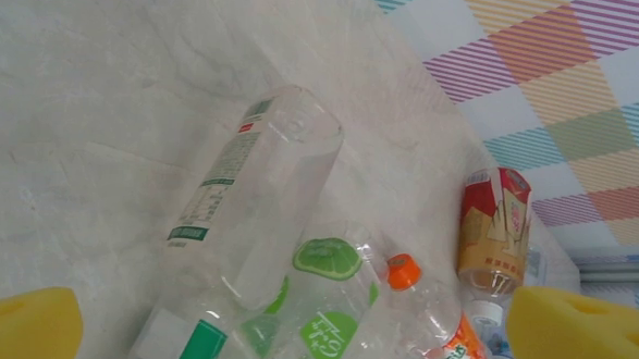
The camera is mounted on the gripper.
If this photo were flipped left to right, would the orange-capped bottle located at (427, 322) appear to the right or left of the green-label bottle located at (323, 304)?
left
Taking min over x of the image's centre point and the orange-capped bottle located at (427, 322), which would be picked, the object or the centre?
the centre
